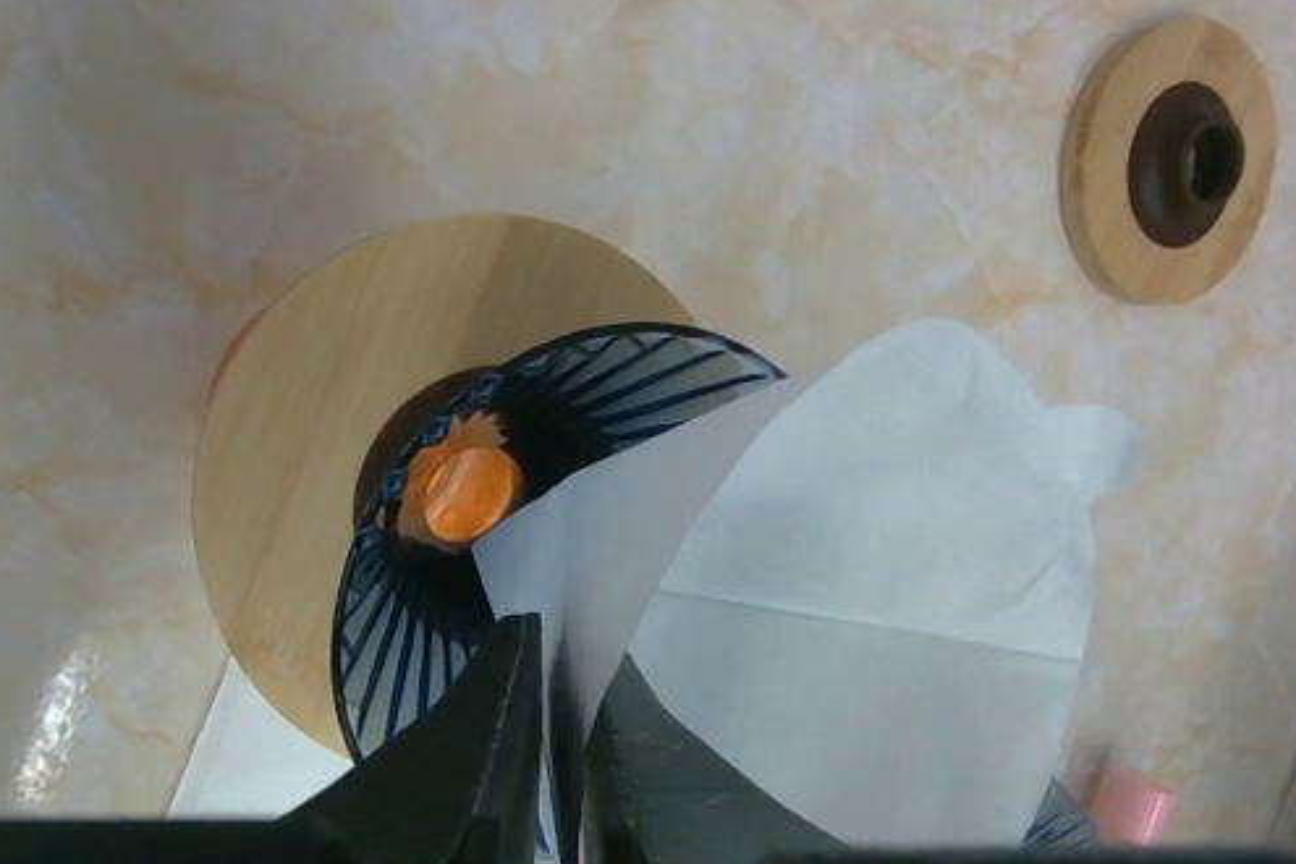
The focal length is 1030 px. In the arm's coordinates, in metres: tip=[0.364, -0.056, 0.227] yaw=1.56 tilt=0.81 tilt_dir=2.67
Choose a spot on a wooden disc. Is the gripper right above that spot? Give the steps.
Wooden disc: pixel (1171, 140)
Where the gripper would land: (457, 588)
Error right in the image ≈ 0.367 m
Error up in the image ≈ 0.130 m
Image right, in the arm's axes = (cos(yaw), sin(yaw)) = (cos(1.56), sin(1.56)) = (0.011, 1.000)
Image up, in the arm's axes = (-sin(yaw), cos(yaw)) = (-1.000, 0.011)
Move = error right · image right + error up · image up = 0.367 · (0.011, 1.000) + 0.130 · (-1.000, 0.011) = (-0.126, 0.368) m
Target = tip + move = (0.364, -0.056) + (-0.126, 0.368) = (0.238, 0.312) m
Length of the move = √((-0.126)² + 0.368²) = 0.389 m
Lined up (within 0.02 m)? 0.389 ≥ 0.02, so no
